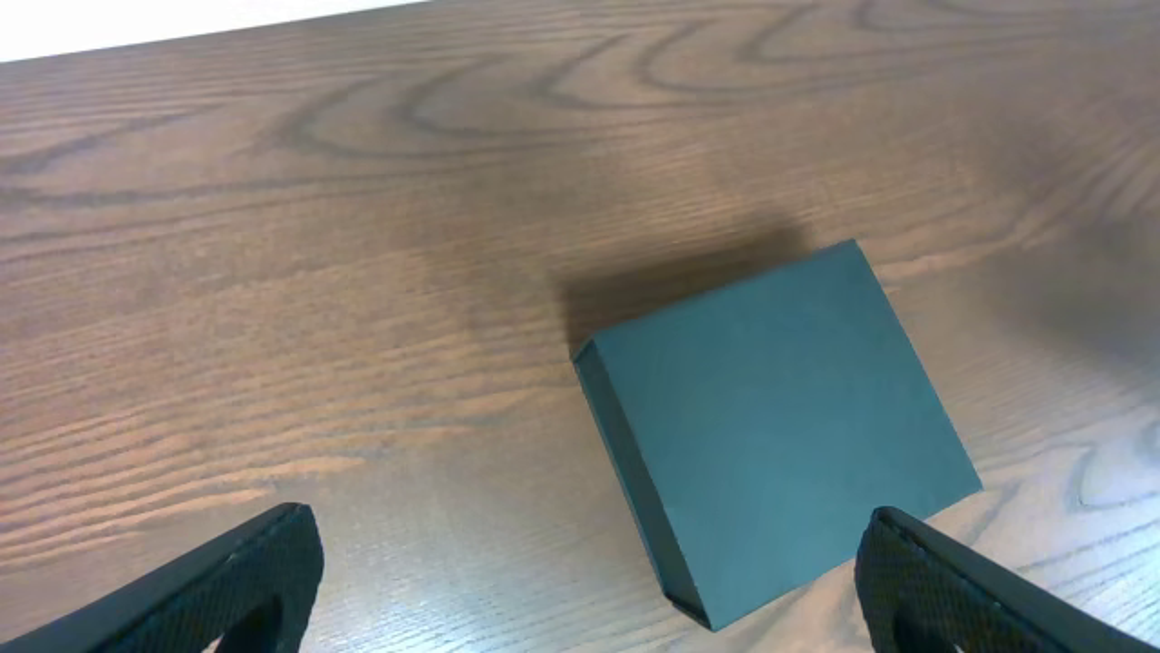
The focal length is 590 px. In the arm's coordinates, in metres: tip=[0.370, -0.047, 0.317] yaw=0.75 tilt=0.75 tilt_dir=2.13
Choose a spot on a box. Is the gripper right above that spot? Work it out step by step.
Box: pixel (771, 416)
Going straight down, the gripper lands at: (499, 504)
Gap right in the picture ≈ 0.159 m
Gap up in the picture ≈ 0.054 m
Picture right, in the arm's axes = (cos(yaw), sin(yaw)) = (cos(0.75), sin(0.75)) = (0.732, 0.682)
Picture up, in the arm's axes = (-sin(yaw), cos(yaw)) = (-0.682, 0.732)
Move = gap right · picture right + gap up · picture up = 0.159 · (0.732, 0.682) + 0.054 · (-0.682, 0.732) = (0.080, 0.148) m
New position = tip + move = (0.370, -0.047) + (0.080, 0.148) = (0.450, 0.101) m
Length of the move = √(0.080² + 0.148²) = 0.168 m
Lined up (within 0.02 m)? 0.168 ≥ 0.02, so no
